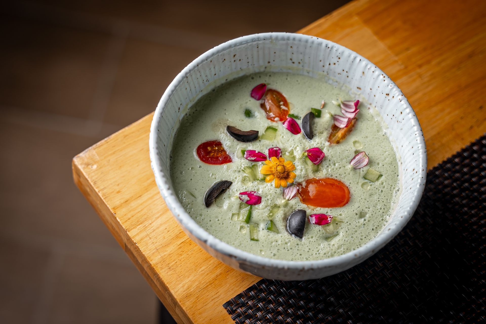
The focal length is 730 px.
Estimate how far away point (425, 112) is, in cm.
48.5
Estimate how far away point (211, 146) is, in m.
0.44
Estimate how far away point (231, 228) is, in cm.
41.2
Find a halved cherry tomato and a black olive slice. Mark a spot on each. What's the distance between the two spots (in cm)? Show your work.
Halved cherry tomato: at (323, 193), depth: about 42.2 cm
Black olive slice: at (242, 134), depth: about 43.5 cm
Offset in the image plane: about 5.8 cm
Depth offset = 43.5 - 42.2 = 1.3 cm
Distance = sqrt(offset in the image plane^2 + depth offset^2) = sqrt(5.8^2 + 1.3^2) = 5.9 cm
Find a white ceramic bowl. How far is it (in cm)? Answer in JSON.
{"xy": [301, 63], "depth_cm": 45.7}
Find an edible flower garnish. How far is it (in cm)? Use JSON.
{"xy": [278, 171], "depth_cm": 42.0}
